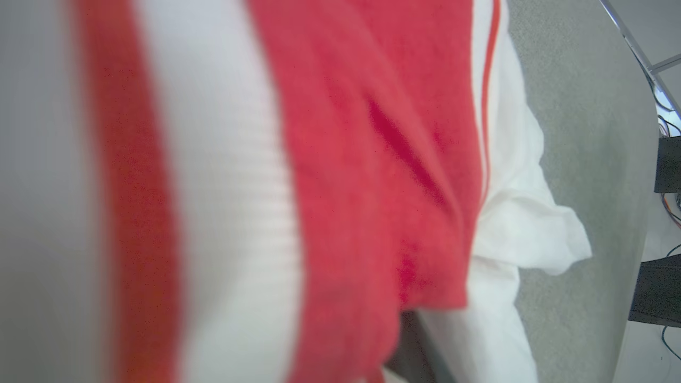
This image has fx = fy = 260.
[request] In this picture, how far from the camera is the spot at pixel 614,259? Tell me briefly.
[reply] I'd say 17.8 centimetres.
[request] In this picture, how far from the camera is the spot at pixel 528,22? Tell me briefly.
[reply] I'd say 17.5 centimetres.
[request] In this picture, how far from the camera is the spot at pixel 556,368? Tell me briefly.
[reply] I'd say 14.3 centimetres.
